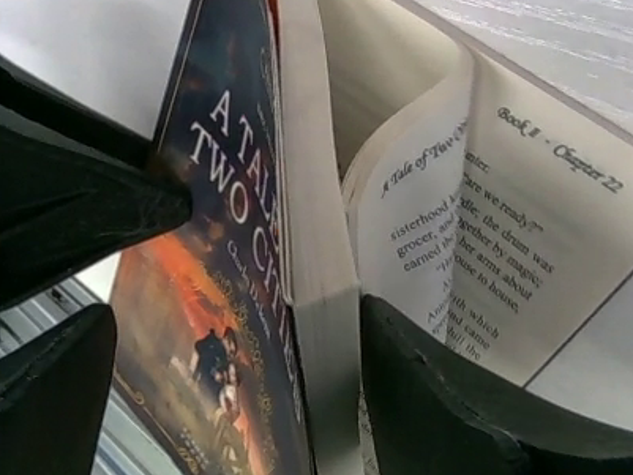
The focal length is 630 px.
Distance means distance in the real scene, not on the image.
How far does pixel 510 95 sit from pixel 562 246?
3.9 cm

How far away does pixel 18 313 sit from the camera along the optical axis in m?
0.385

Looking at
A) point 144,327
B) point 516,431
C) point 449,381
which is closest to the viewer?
point 516,431

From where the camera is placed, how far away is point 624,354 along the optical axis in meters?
0.156

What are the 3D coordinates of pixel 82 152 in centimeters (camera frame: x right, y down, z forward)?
(-6.8, -2.5, 17.5)

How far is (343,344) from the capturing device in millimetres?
138

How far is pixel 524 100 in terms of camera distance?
154 mm

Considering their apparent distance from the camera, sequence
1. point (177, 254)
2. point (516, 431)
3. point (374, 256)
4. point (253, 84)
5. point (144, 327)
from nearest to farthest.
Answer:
point (516, 431) → point (374, 256) → point (253, 84) → point (177, 254) → point (144, 327)

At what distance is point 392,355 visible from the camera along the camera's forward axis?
0.112m

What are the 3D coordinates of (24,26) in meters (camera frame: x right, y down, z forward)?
(-0.144, -0.105, 0.293)

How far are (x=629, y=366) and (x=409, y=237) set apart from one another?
0.198 feet

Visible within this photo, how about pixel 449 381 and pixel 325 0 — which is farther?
pixel 325 0

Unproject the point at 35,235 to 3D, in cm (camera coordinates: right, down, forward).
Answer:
(-8.6, 0.0, 18.2)

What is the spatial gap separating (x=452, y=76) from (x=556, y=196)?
38mm

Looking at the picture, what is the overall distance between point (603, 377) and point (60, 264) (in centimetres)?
15.7

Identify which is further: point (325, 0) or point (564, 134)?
point (325, 0)

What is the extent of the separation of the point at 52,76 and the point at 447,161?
0.696 feet

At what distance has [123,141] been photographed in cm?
22.1

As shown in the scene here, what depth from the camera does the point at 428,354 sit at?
0.104 meters

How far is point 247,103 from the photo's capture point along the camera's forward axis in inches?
6.99

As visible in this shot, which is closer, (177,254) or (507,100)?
(507,100)

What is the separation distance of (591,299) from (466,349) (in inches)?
1.55

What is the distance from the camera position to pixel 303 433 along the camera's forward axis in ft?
0.464
